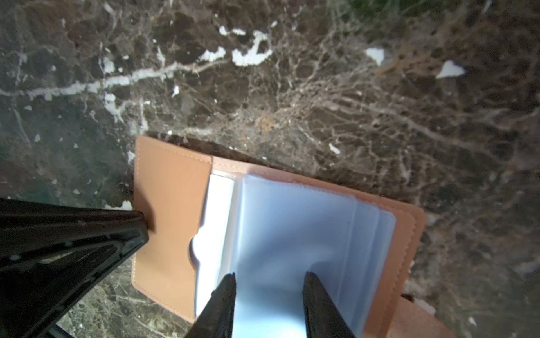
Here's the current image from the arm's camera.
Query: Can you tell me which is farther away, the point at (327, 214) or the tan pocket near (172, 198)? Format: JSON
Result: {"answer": "tan pocket near (172, 198)"}
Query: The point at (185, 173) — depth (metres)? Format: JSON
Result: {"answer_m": 0.12}
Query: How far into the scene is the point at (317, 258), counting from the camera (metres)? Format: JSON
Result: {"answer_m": 0.09}
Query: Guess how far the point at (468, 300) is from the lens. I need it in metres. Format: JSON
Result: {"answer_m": 0.08}
